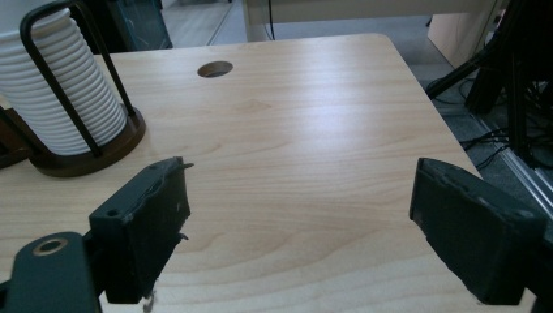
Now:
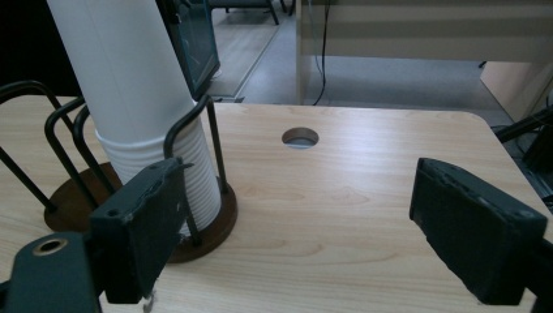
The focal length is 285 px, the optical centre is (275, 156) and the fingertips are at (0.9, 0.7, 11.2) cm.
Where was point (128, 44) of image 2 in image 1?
out of view
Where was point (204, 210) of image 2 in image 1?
[104, 129]
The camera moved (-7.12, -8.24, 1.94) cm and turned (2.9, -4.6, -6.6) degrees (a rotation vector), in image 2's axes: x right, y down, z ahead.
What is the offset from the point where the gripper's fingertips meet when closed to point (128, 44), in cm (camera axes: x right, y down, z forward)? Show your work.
Same point in image 1: out of view, so can't triangulate
Depth ≈ 16.0 cm
Right of the camera = (x − centre x) × depth / focal length = (128 − 275) × 16.0 / 285 = -8.3 cm
Down from the camera = (y − centre y) × depth / focal length = (44 − 156) × 16.0 / 285 = -6.3 cm
Offset = (right, down, depth) − fingertips = (-8.3, -6.3, 16.0) − (0.9, 0.7, 11.2) = (-9.2, -7.0, 4.8) cm
Would the fingertips close on that exact spot? no
